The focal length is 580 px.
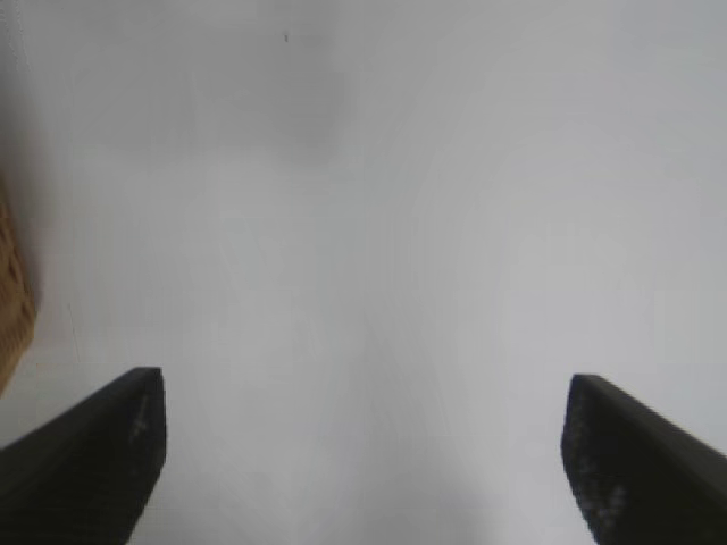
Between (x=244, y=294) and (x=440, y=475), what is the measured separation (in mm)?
151

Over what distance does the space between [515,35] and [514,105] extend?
0.103 feet

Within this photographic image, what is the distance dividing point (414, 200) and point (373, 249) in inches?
1.30

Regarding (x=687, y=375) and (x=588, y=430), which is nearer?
(x=588, y=430)

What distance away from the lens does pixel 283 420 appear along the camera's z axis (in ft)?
1.076

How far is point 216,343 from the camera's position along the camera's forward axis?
1.038 ft

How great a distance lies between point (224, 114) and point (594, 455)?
23.5 centimetres

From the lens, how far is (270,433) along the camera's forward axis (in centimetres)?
33.0

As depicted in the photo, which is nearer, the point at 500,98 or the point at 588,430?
the point at 588,430

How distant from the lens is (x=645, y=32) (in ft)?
0.921

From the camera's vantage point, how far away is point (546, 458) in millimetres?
332

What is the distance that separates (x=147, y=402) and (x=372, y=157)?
0.201 meters

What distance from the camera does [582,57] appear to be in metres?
0.282

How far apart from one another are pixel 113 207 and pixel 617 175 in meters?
0.256

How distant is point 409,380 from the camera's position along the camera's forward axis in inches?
12.68

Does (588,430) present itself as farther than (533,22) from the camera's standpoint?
No

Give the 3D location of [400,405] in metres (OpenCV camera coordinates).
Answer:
(0.016, 0.084, 0.326)

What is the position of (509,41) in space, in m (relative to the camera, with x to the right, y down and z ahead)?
(0.065, -0.101, 0.279)

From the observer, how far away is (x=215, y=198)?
0.970 ft

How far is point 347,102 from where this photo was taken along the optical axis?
11.21 inches

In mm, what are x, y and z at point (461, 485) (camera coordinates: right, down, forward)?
(51, 132, 336)
